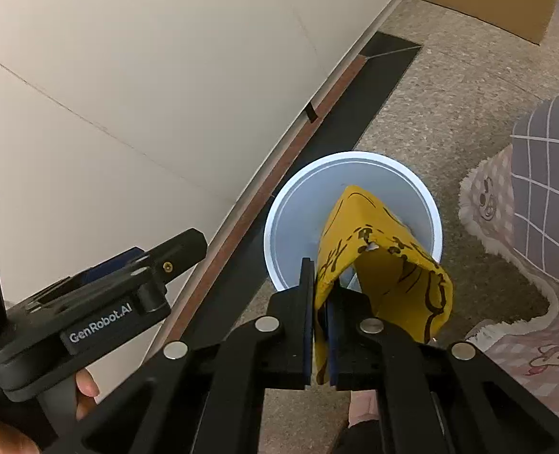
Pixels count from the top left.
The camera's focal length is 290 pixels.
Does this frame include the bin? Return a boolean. true
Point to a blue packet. no blue packet in this image
